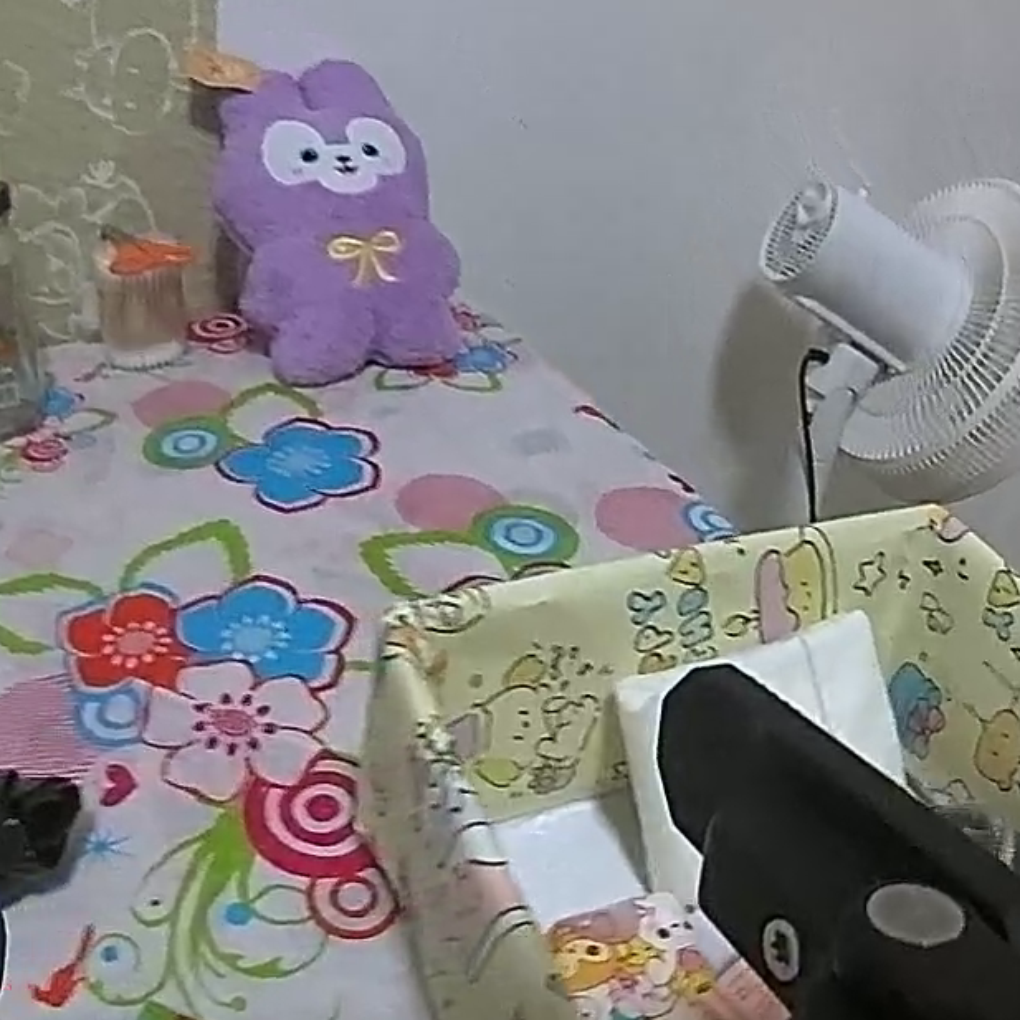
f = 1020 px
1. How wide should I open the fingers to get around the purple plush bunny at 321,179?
0.118 metres
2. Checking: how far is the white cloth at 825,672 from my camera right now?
0.284 metres
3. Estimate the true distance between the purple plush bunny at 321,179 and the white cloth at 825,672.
0.434 metres
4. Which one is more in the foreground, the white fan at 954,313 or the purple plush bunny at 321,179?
the purple plush bunny
